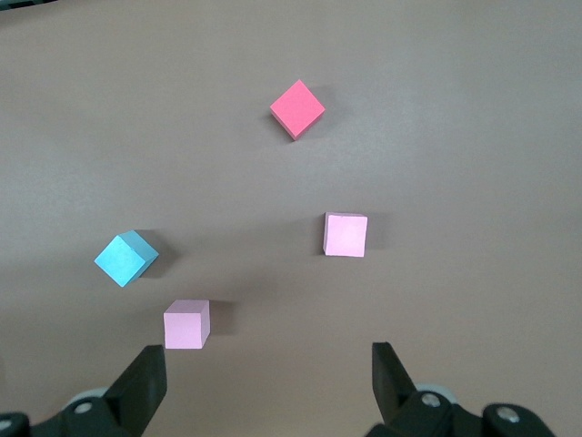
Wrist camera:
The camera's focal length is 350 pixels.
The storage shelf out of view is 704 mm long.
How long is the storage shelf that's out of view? The storage shelf is 704 mm long.
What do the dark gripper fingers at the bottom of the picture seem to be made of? They look like they're made of black plastic.
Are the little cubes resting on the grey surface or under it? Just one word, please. On
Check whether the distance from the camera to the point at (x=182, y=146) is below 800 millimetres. yep
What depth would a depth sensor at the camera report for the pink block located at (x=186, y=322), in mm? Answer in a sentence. Its depth is about 554 millimetres.
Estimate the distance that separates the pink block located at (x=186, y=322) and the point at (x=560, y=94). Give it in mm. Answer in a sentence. I'd say 701 millimetres.
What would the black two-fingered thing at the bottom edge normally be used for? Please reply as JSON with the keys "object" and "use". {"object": "robot gripper", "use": "grasping and moving objects"}
